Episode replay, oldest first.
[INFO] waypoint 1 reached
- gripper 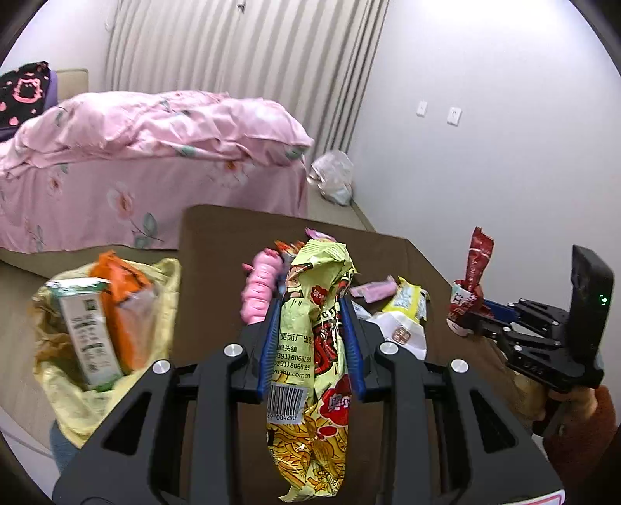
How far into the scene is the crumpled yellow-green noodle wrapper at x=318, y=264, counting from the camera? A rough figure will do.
Looks like 13 cm.
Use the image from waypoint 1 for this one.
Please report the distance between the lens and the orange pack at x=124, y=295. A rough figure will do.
18 cm, roughly.
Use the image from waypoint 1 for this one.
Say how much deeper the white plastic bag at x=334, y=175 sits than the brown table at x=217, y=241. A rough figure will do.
148 cm behind.
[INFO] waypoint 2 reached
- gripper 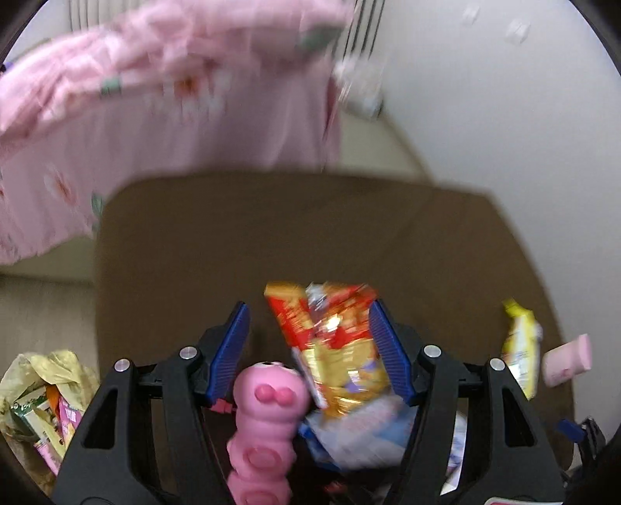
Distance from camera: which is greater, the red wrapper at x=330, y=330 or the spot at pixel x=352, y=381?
The farther one is the red wrapper at x=330, y=330.
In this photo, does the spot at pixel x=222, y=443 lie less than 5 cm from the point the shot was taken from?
no
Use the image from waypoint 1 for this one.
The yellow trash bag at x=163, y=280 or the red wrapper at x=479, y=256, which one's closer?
The red wrapper is nearer.
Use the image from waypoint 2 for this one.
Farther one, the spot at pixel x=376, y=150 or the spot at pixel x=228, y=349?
The spot at pixel x=376, y=150 is further.
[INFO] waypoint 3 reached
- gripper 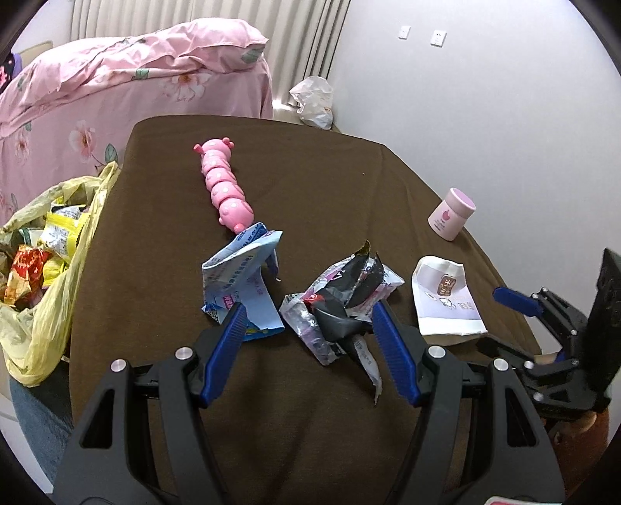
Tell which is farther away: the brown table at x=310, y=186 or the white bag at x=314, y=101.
It's the white bag.
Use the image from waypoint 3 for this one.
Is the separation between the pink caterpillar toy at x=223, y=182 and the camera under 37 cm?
yes
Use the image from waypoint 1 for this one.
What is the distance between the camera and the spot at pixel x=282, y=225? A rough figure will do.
Looks like 46 cm.
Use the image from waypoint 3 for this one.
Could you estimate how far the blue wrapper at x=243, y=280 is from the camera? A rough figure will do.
About 13 cm from the camera.
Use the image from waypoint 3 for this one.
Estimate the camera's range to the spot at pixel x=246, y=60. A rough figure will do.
The spot at pixel x=246, y=60 sits about 35 cm away.
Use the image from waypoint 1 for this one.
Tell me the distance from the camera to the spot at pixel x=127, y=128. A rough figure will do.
About 39 cm.
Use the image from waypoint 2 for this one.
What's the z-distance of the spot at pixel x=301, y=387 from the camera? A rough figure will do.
10 cm or so.
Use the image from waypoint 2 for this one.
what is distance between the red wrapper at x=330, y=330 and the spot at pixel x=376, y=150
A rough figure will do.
Around 128 cm, point to point.
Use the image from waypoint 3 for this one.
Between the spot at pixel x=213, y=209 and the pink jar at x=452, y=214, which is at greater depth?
Farther: the pink jar at x=452, y=214
